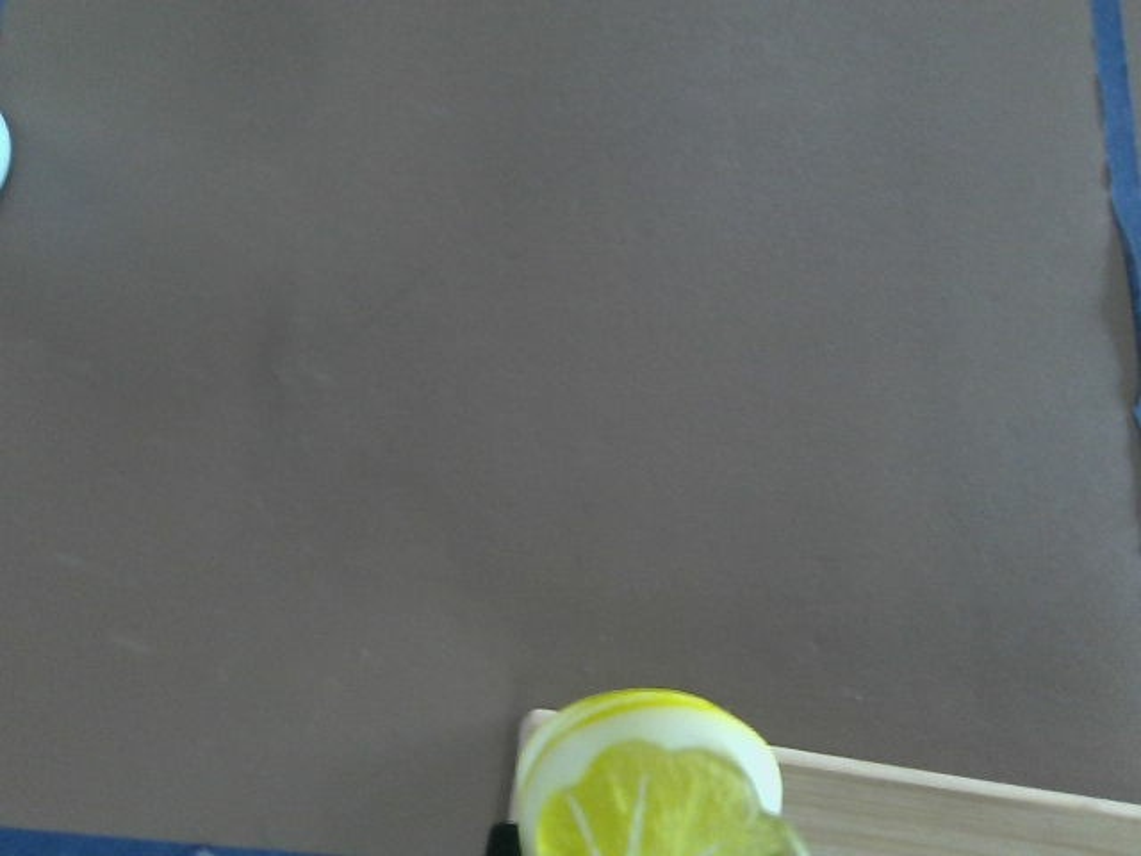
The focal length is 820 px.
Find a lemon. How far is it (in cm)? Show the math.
Pixel: (632, 771)
Endpoints: (517, 773), (778, 773)
Size in pixels = 778 - 517 = 261 px
Actual size ≈ 4.3 cm
Depth = focal length * actual size / size in pixels = 820 * 4.3 / 261 = 13.5 cm
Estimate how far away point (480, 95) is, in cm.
28.6
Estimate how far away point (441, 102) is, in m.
0.286
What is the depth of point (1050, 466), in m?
0.246
